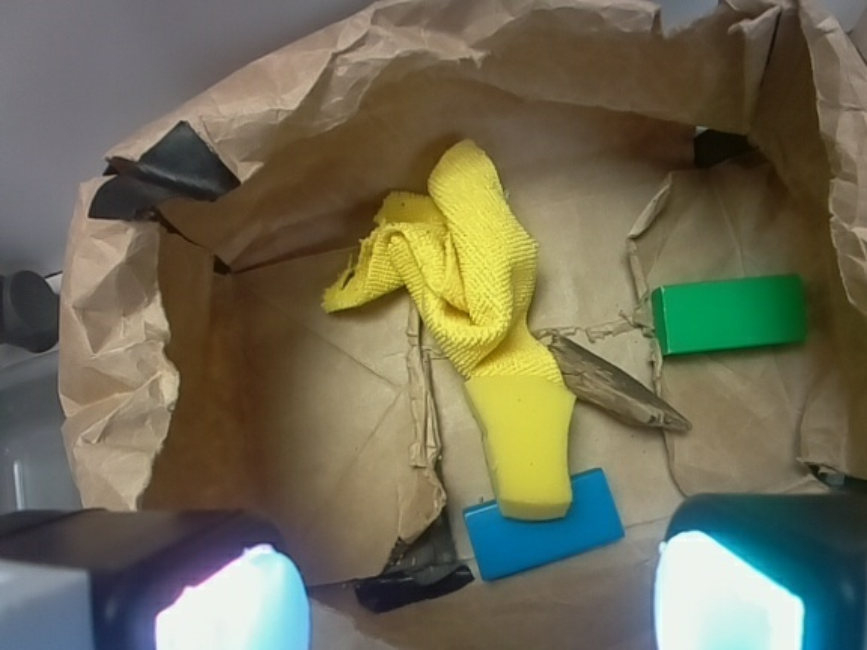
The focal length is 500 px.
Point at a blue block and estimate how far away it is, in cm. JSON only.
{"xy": [509, 545], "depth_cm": 19.9}
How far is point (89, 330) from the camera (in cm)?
12.9
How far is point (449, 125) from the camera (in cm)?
21.3
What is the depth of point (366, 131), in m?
0.206
